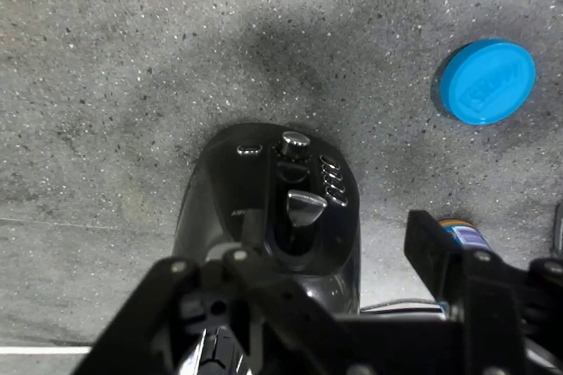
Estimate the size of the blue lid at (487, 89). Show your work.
True size ≈ 7.4 cm
Endpoints: (487, 39), (487, 124)
Size in pixels = 124 - 39 = 85 px
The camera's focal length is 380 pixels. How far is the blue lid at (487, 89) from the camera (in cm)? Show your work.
Depth = focal length · true size / size in pixels = 380 · 7.4 / 85 = 33.1 cm
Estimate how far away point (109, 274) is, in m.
0.465
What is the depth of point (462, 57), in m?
0.325
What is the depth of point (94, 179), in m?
0.392
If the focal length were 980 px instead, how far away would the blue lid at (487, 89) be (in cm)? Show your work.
Depth = focal length · true size / size in pixels = 980 · 7.4 / 85 = 85.3 cm
